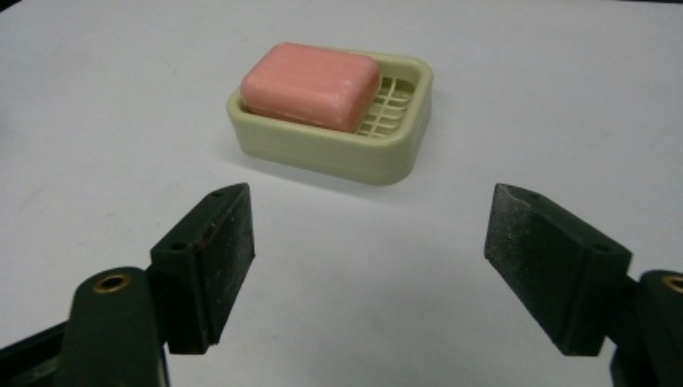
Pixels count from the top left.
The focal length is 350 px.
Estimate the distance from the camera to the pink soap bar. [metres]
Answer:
0.205 m
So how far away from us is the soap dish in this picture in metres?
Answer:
0.195 m
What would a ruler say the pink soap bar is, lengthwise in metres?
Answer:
0.079 m
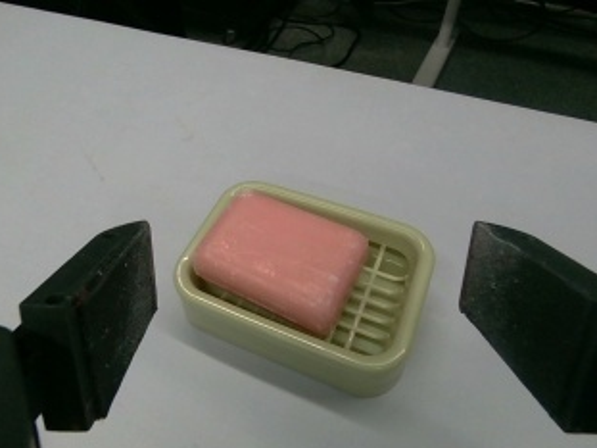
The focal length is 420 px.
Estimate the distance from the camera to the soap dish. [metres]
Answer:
0.181 m
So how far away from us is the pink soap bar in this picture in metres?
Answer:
0.200 m
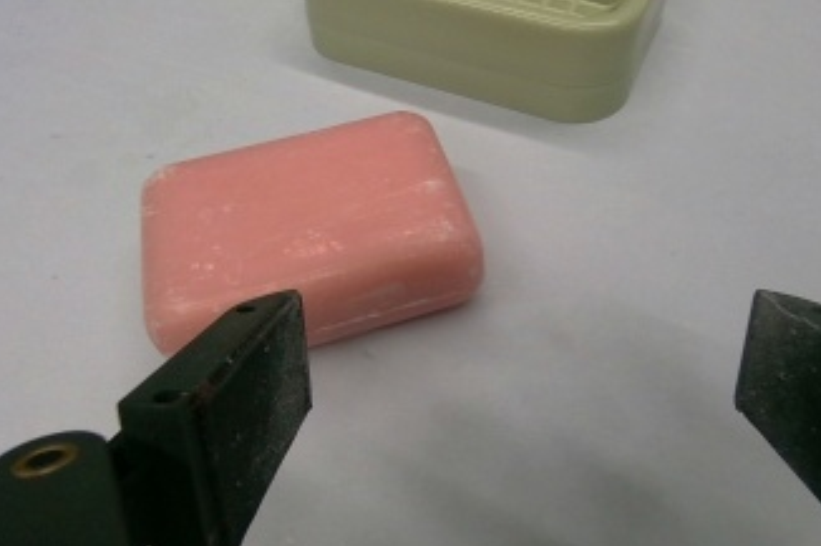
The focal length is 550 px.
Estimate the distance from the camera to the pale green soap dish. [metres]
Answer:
0.167 m
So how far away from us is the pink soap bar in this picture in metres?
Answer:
0.126 m
